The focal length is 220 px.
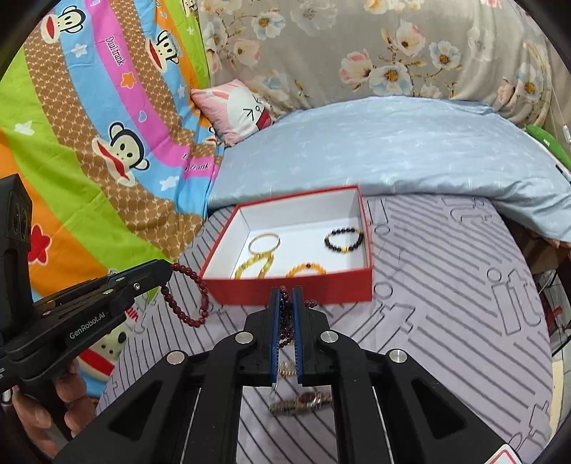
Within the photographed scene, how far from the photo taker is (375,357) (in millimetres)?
67

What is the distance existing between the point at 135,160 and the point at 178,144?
22.0cm

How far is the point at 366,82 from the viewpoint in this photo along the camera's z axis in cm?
83.1

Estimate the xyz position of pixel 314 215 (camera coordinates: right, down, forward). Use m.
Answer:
(0.051, -0.045, 0.399)

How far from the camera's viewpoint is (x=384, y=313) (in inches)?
9.38

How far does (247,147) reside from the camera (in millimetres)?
807

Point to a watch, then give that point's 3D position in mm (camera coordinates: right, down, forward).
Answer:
(303,402), at (18, 167, 184)

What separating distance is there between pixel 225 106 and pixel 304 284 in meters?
0.932

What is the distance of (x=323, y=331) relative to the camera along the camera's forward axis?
78mm

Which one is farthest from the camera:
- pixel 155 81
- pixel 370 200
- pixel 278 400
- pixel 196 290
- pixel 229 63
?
pixel 229 63

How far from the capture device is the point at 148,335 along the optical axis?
30.9 centimetres

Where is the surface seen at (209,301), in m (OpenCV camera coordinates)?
(-0.126, 0.099, 0.336)

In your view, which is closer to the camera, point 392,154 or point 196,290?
point 196,290

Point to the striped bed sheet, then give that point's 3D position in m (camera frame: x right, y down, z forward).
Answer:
(446,286), at (0.207, 0.060, 0.228)

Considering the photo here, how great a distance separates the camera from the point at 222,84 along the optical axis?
3.018 feet

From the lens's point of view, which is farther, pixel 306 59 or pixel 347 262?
pixel 306 59

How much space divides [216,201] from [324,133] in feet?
1.443

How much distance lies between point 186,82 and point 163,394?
1.053 meters

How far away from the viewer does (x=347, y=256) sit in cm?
32.4
